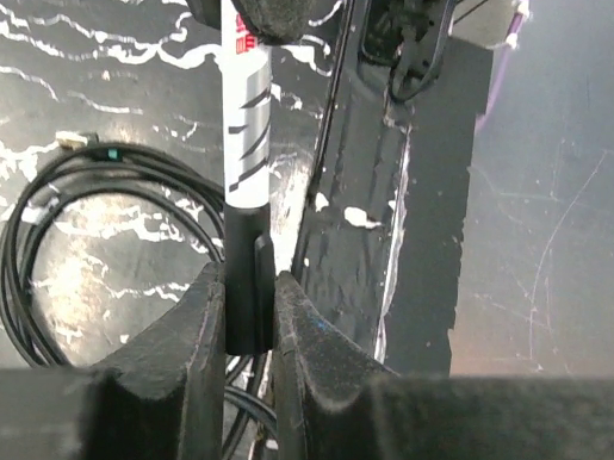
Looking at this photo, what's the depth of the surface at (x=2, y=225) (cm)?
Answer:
~32 cm
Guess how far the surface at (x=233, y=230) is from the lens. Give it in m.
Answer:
~0.11 m
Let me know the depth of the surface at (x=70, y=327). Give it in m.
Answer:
~0.32 m
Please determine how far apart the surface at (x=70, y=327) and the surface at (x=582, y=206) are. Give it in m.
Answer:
~0.40 m
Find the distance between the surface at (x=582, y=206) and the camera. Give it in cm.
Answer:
~44 cm
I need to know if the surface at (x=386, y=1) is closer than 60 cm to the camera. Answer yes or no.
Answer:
Yes
